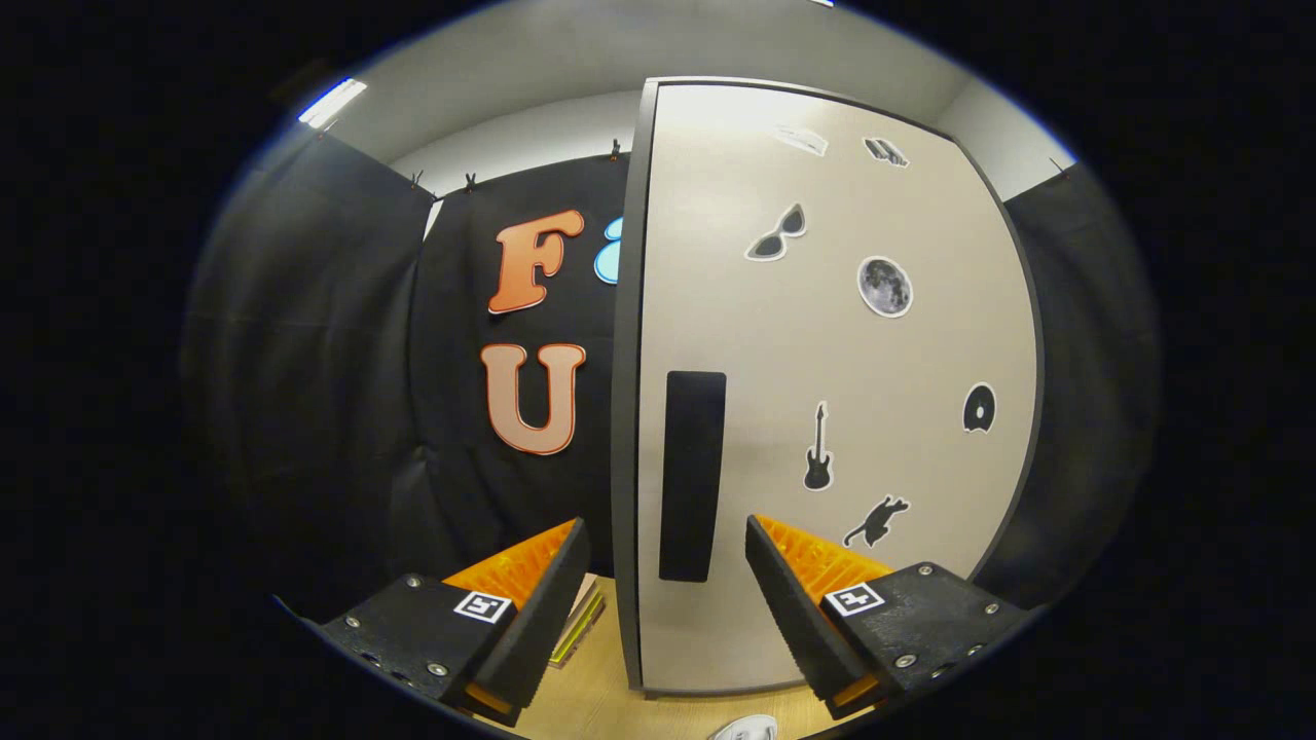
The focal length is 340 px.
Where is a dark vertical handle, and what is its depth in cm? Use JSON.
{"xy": [692, 476], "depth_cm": 17.0}
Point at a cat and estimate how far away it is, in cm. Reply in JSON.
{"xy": [877, 520], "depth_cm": 18.6}
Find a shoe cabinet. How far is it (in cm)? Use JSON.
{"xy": [824, 411], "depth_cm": 18.8}
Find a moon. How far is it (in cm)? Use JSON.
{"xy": [884, 286], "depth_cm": 18.2}
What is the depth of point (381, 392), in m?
0.742
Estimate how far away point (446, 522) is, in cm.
83.0
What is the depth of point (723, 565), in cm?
19.3
